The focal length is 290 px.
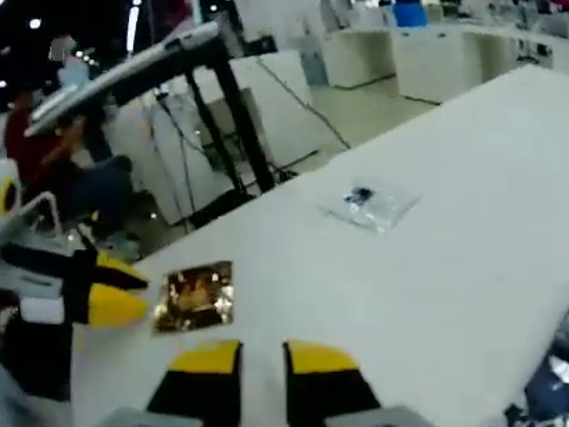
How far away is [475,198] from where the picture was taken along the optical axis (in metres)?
0.21

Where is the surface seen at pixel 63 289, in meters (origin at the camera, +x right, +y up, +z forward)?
(-0.149, -0.052, 0.150)

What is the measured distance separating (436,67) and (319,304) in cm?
254.5

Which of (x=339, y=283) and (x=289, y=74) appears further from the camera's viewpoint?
(x=289, y=74)

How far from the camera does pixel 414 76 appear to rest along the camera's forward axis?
223.5 cm

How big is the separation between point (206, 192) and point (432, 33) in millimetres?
2153

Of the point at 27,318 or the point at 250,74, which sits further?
the point at 250,74

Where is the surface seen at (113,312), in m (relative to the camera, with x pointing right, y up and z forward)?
(-0.120, -0.071, 0.171)

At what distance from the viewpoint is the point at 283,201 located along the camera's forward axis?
11.17 inches

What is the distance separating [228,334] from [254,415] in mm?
60

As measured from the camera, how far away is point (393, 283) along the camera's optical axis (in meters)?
0.17

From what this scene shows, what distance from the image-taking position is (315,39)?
3.26 m

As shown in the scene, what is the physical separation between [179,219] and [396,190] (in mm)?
1576

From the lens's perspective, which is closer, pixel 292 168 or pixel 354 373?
pixel 354 373

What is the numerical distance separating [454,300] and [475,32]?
2.51 meters

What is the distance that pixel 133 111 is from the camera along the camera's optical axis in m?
1.35

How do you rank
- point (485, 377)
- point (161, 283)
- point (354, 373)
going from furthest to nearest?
point (161, 283) > point (485, 377) > point (354, 373)

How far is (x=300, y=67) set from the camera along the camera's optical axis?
1.75 metres

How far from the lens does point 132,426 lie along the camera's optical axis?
2.11 inches

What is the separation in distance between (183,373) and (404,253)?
16.1 cm

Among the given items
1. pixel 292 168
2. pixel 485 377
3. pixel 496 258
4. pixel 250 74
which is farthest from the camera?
pixel 292 168

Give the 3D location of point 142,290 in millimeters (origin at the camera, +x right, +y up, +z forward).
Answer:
(-125, -69, 228)

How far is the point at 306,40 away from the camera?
10.829 feet
